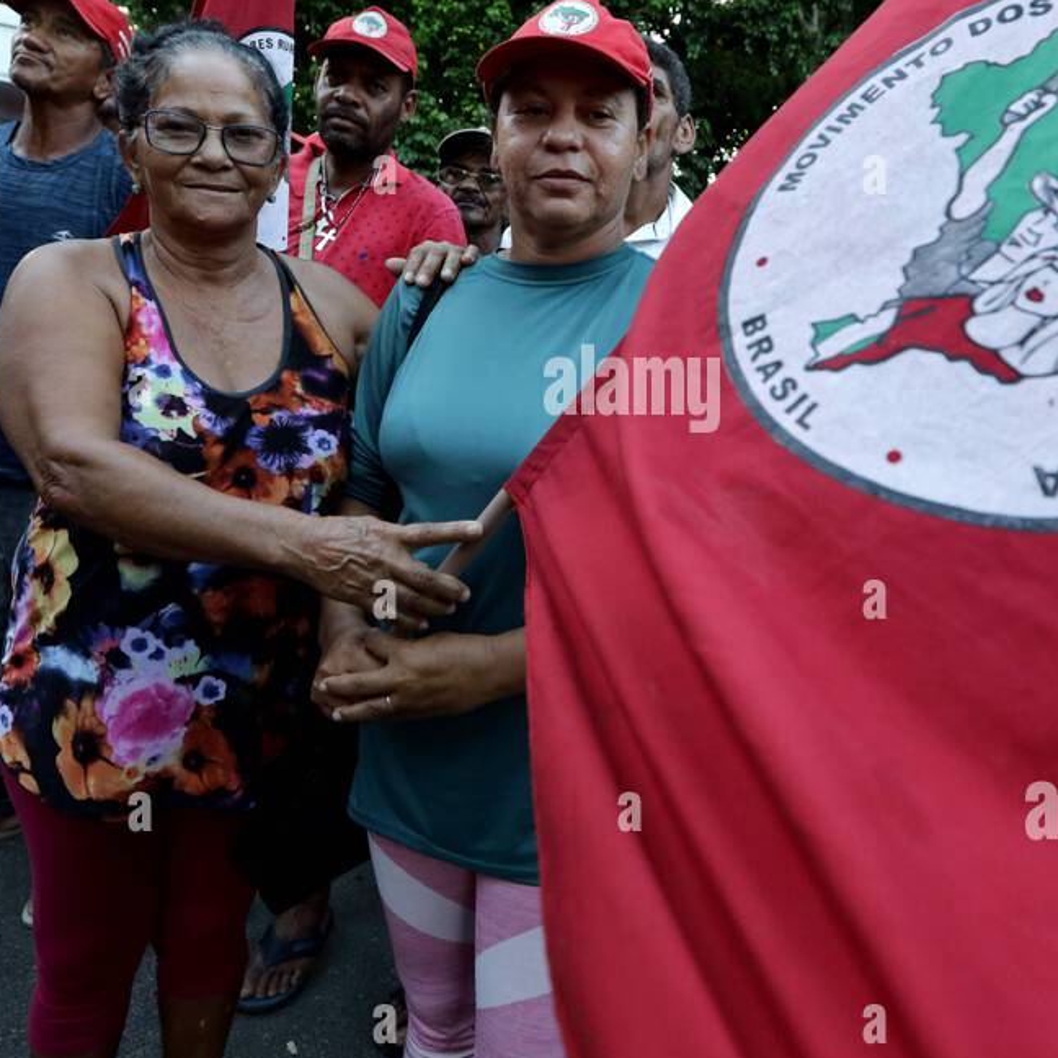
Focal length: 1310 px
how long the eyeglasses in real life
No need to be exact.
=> ~14cm
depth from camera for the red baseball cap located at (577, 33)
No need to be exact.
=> ~134cm
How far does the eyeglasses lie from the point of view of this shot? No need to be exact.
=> ~138cm
